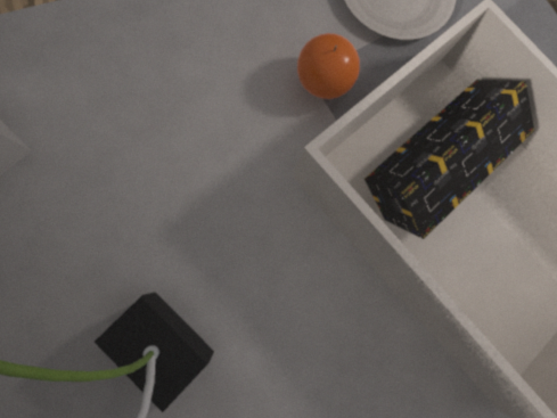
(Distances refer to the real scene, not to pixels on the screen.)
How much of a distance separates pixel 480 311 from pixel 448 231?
0.111 m

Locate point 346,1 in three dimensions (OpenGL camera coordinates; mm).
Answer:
(99, 301, -539)

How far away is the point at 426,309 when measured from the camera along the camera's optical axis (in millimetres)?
434

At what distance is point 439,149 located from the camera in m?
0.434

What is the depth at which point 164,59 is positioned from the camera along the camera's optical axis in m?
0.523

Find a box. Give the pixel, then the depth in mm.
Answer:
(451, 155), 425 mm

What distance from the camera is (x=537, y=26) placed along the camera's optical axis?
1.893 ft

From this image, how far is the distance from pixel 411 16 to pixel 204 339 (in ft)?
1.775

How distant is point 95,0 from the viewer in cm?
52.9

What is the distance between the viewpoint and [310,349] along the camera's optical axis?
47.8 centimetres

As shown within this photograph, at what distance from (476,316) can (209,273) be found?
0.352m

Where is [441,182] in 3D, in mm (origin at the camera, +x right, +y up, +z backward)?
(188, 30, -432)

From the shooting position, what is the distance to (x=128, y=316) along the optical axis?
1.345 feet

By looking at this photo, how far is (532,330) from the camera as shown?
497 millimetres

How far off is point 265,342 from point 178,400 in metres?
0.118
